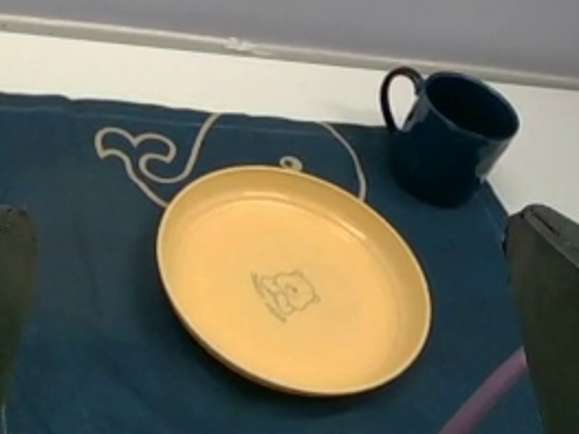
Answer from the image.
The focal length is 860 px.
The camera is separated from the plate by 62 cm.
The physical width of the plate comes out to 20 cm.
Between the dark mug at pixel [456, 133] and the plate at pixel [285, 272], the distance is 19 cm.
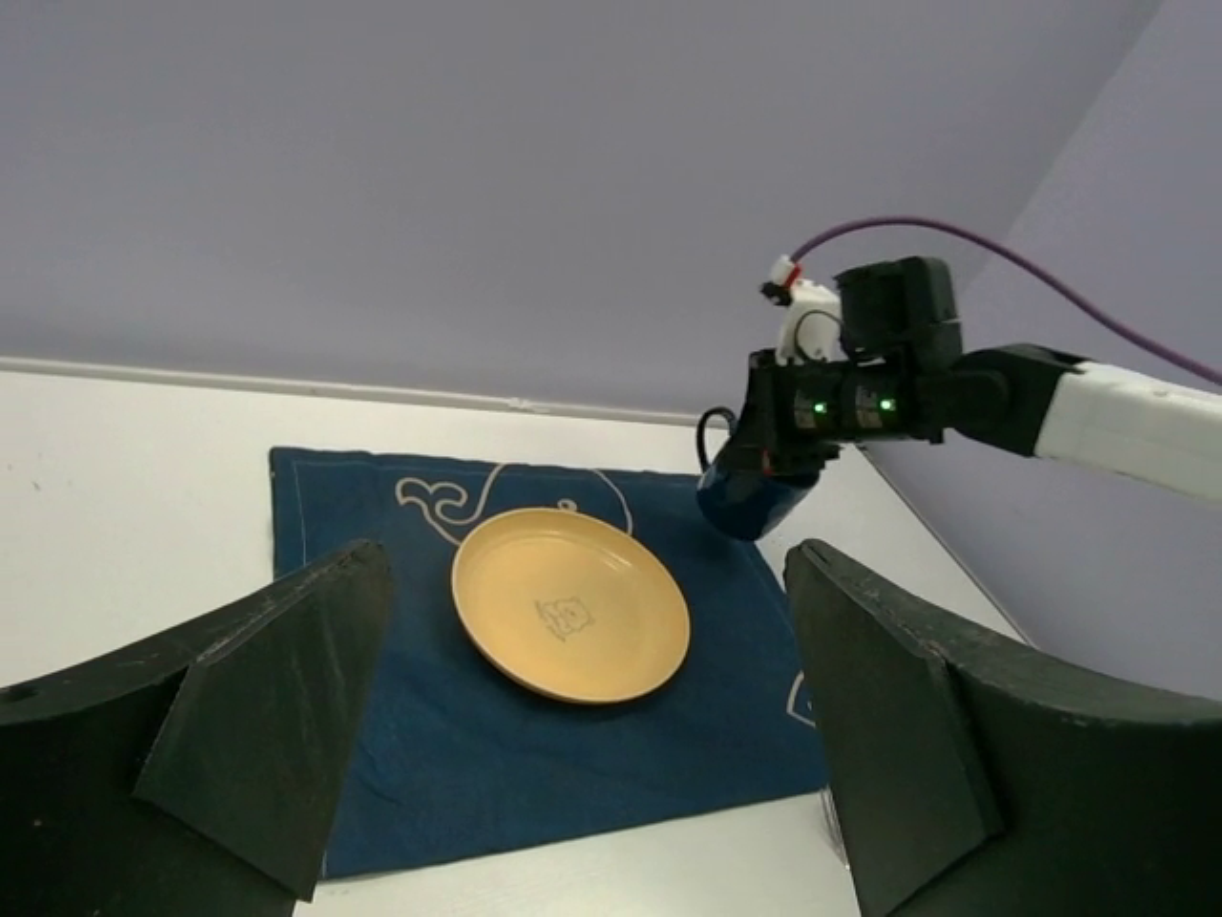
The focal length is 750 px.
The camera is separated from the dark mug by 69 cm.
Between the plate at pixel [566, 602] and the dark mug at pixel [745, 505], the distance is 19 cm.
